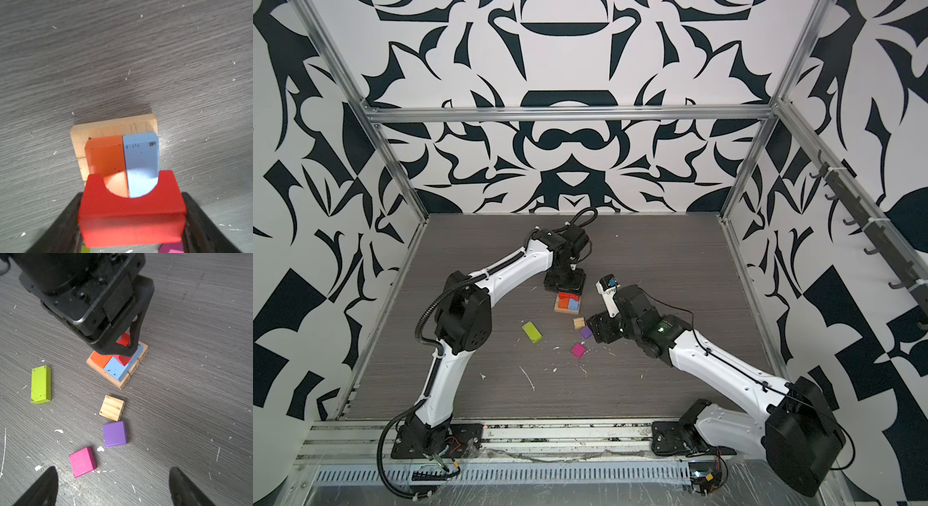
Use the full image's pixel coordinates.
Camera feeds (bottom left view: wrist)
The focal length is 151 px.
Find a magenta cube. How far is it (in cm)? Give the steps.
Pixel: (82, 462)
Endpoints: (71, 466), (94, 456)
Size in pixels = √((94 - 71)² + (466 - 456)²) = 25 px
Actual size ≈ 3.3 cm
Distance from the camera = focal length · actual size / size in pixels = 151 · 3.3 / 25 = 19.9 cm
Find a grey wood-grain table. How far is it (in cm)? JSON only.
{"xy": [233, 369], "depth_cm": 21.0}
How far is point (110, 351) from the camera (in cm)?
13.1
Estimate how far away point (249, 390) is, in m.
0.20
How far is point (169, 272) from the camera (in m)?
0.28
